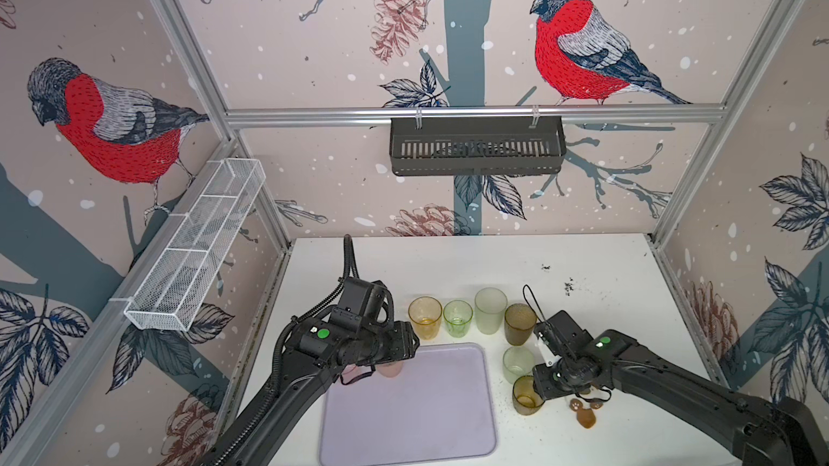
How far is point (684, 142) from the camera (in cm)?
101.8
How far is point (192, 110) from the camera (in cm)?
86.4
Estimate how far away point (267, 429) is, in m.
0.44
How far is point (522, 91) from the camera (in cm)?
93.5
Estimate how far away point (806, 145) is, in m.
0.72
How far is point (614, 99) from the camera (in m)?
0.94
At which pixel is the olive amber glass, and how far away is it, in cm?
(526, 400), 89.8 cm
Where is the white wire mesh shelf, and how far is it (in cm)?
(162, 303), 69.7 cm
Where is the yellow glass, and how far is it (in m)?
(424, 310), 0.980 m
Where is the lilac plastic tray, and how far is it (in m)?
(441, 405), 0.891 m
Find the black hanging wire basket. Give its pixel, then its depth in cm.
(420, 145), 95.2 cm
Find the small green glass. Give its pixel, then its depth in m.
(458, 313), 0.997 m
